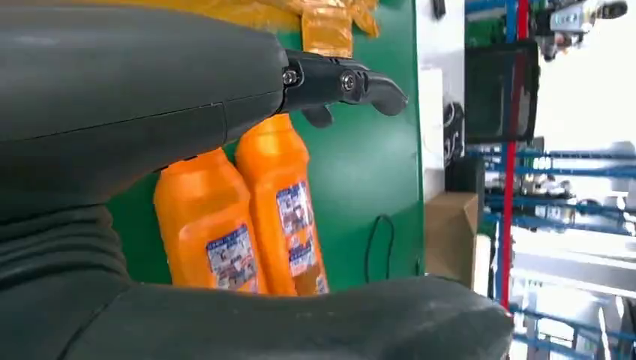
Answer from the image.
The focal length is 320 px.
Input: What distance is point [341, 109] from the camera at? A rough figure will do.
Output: Around 55 cm.
